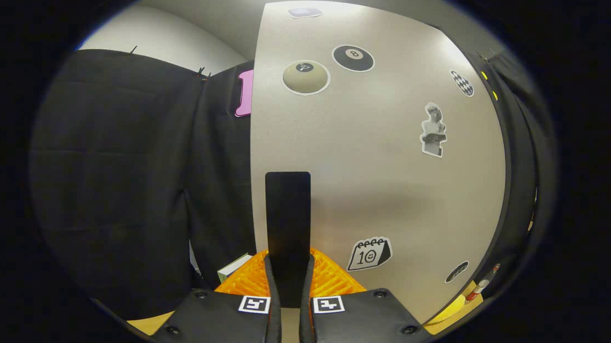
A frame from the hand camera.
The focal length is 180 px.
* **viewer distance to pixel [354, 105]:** 148 mm
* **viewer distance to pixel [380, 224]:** 144 mm
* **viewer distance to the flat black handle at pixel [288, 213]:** 113 mm
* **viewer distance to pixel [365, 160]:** 146 mm
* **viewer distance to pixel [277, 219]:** 112 mm
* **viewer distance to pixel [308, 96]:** 149 mm
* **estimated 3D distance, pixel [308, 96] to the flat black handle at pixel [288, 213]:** 115 mm
